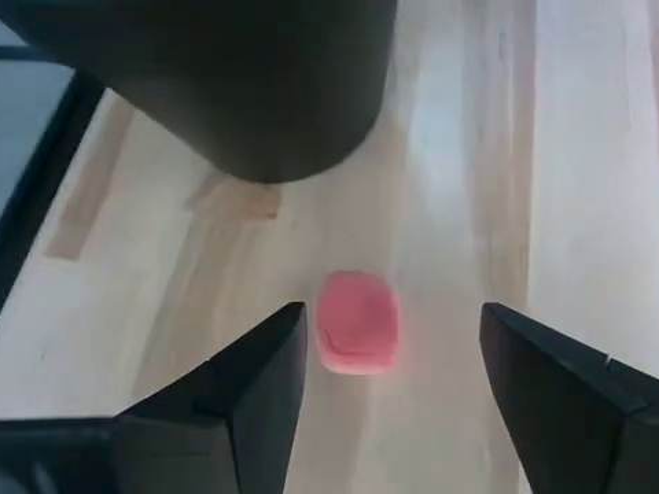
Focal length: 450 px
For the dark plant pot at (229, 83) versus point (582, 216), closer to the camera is the dark plant pot at (229, 83).
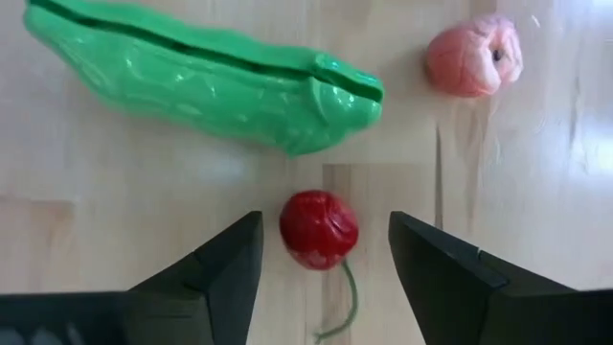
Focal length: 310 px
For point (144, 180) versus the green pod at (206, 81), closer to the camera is the green pod at (206, 81).
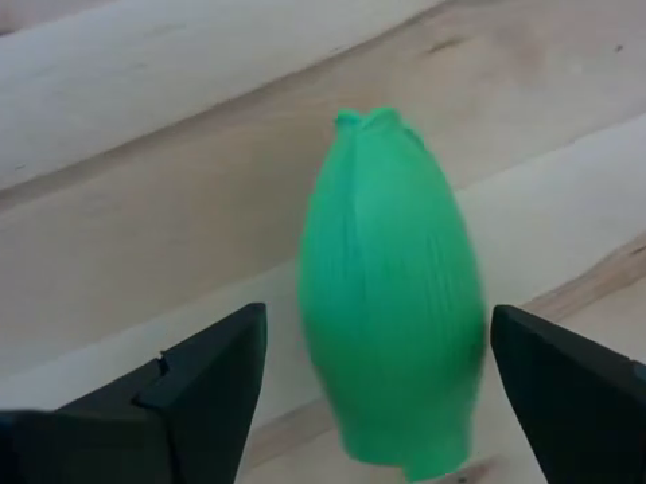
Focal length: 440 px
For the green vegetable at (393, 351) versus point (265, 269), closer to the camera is the green vegetable at (393, 351).
